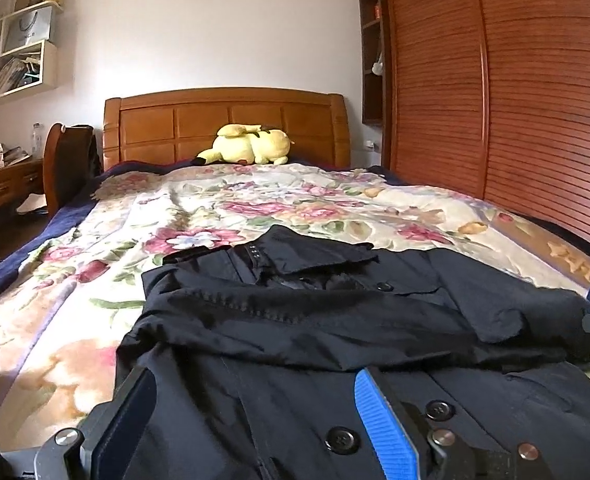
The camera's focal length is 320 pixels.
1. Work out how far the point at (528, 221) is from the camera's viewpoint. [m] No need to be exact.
0.8
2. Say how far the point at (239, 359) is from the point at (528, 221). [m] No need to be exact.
0.9
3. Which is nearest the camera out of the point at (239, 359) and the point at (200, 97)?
point at (239, 359)
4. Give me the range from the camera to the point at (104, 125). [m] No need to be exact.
1.5
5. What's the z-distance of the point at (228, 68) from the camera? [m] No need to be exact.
1.8
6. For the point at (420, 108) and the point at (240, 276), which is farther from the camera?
point at (420, 108)
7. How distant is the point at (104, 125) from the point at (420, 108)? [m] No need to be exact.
1.7
